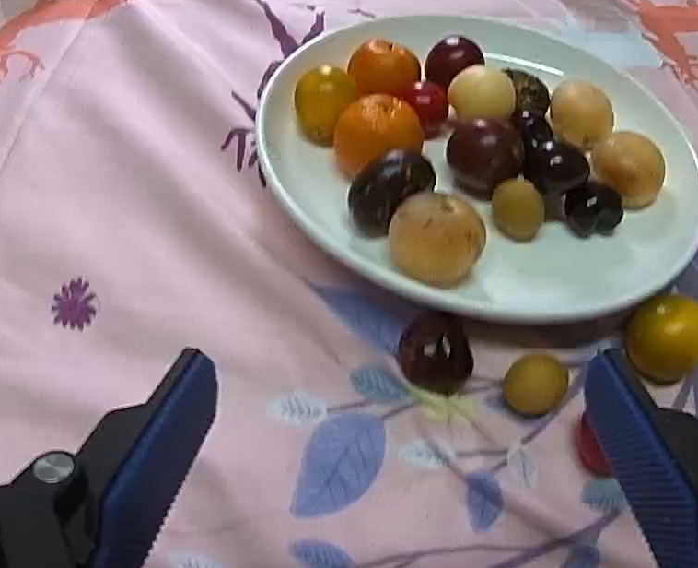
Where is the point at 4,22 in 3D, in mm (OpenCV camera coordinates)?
(-328, -225, 413)

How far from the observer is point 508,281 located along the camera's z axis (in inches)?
10.18

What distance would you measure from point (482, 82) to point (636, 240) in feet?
0.399

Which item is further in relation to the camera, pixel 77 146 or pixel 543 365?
pixel 77 146

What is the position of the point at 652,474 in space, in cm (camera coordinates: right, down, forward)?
(5.1, 3.5, 8.5)

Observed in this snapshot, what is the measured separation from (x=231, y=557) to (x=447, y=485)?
0.085 meters

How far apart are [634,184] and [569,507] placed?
0.177 metres

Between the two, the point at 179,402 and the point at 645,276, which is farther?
the point at 645,276

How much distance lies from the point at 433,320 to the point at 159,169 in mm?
176

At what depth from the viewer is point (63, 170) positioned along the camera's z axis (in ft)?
0.980

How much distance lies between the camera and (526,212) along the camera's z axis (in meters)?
0.263

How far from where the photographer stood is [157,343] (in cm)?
23.9

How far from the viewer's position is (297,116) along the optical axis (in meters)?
0.300

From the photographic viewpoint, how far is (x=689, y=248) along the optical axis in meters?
0.238

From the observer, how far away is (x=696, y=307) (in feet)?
0.714

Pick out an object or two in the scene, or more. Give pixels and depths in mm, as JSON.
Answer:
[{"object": "white plate", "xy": [583, 282], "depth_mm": 259}, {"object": "yellow-orange fruit", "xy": [670, 336], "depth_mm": 213}, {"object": "small yellow fruit", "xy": [536, 382], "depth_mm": 213}, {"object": "dark plum", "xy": [436, 350], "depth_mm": 219}, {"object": "desk", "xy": [31, 216], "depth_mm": 276}]

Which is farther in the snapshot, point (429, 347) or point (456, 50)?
point (456, 50)

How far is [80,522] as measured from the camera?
2.92 inches
